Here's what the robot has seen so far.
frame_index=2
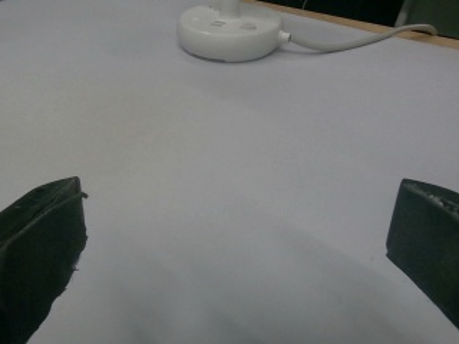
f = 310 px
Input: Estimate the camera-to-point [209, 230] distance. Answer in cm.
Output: 17
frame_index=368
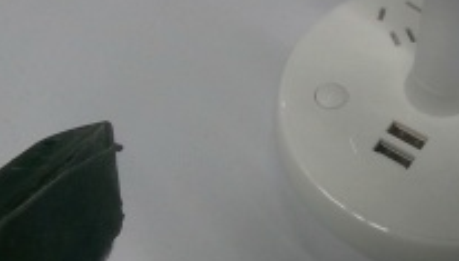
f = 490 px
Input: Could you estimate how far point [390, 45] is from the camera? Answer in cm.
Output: 18
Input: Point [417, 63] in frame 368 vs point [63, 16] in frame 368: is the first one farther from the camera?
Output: No
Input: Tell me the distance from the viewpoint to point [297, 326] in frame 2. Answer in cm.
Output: 14
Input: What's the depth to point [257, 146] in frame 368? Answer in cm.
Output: 20
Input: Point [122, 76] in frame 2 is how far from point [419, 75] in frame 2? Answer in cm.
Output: 29
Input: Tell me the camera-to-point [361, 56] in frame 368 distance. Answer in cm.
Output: 18
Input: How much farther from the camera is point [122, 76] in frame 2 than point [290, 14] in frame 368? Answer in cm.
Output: 6
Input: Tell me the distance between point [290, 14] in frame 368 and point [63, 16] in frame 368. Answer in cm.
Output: 12
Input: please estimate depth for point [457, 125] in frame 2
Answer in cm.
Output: 26
